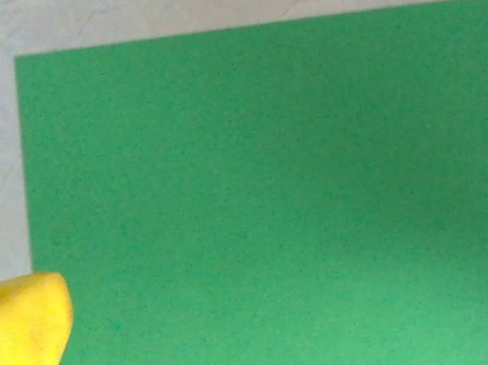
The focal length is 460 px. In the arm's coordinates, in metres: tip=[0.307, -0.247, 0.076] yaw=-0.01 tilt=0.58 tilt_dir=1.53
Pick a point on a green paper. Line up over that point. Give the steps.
Green paper: pixel (304, 209)
Spot straight below the gripper: (290, 253)
Error right in the image ~ 0.005 m
Error up in the image ~ 0.014 m
Image right, in the arm's axes = (cos(yaw), sin(yaw)) = (cos(-0.01), sin(-0.01)) = (1.000, -0.010)
Image up, in the arm's axes = (-sin(yaw), cos(yaw)) = (0.010, 1.000)
Move = error right * image right + error up * image up = 0.005 * (1.000, -0.010) + 0.014 * (0.010, 1.000) = (0.005, 0.014) m
New position = tip + move = (0.307, -0.247) + (0.005, 0.014) = (0.312, -0.233) m
Distance to move = sqrt(0.005**2 + 0.014**2) = 0.015 m
Lined up before moving (within 0.02 m)? 0.015 < 0.02, so yes
